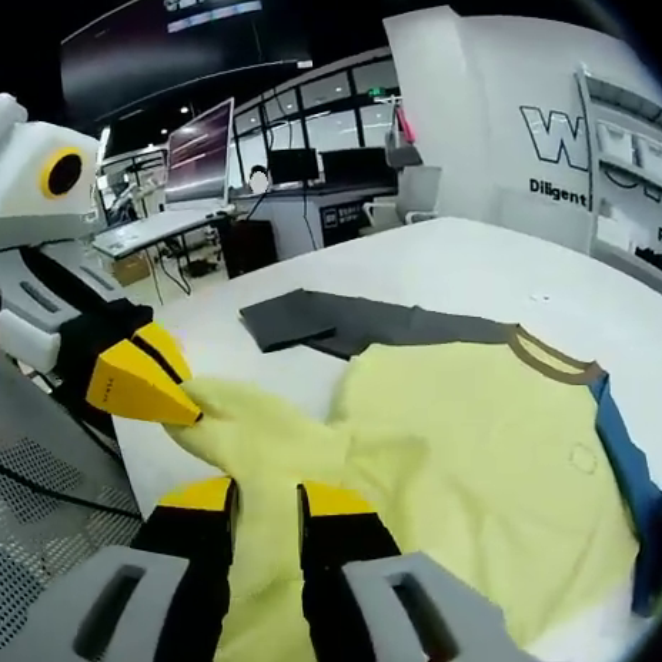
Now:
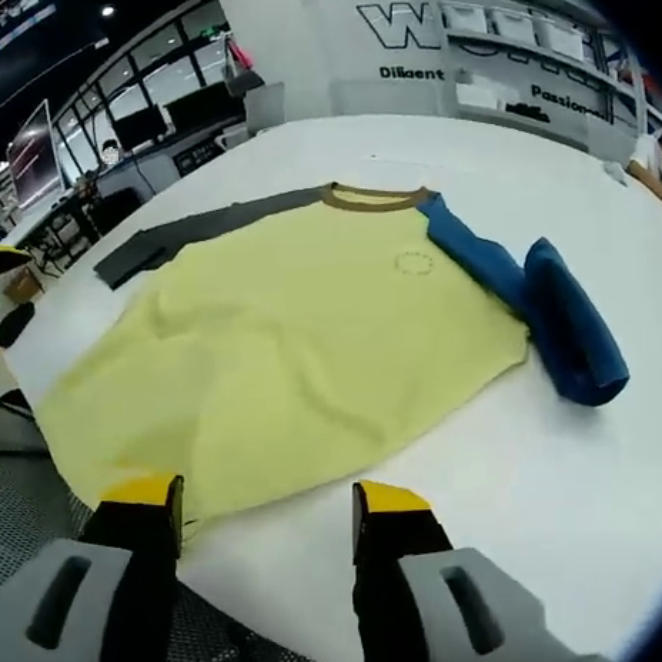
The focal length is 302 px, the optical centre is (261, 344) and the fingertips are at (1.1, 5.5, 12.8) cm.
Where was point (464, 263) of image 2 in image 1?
[616, 468]
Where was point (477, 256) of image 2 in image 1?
[628, 464]
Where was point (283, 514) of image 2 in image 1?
out of view
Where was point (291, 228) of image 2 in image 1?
[478, 367]
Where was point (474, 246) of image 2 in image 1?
[627, 451]
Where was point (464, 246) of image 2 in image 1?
[620, 448]
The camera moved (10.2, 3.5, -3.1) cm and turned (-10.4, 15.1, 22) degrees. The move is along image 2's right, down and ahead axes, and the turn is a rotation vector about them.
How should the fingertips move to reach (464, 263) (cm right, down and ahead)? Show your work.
In image 1: (616, 468)
Lens distortion: too large to triangulate
Depth ≈ 19.9 cm
Right of the camera ≈ 16.6 cm
Down from the camera ≈ -6.7 cm
From the fingertips = (right, down, depth) − fingertips = (16.6, -6.7, 19.9) − (1.1, 5.5, 12.8) = (15.5, -12.2, 7.1) cm
Would the fingertips close on that exact spot? no
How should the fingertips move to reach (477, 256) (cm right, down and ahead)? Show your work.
In image 1: (628, 464)
Lens distortion: too large to triangulate
Depth ≈ 19.1 cm
Right of the camera ≈ 17.5 cm
Down from the camera ≈ -7.2 cm
From the fingertips = (right, down, depth) − fingertips = (17.5, -7.2, 19.1) − (1.1, 5.5, 12.8) = (16.4, -12.7, 6.3) cm
Would the fingertips close on that exact spot? no
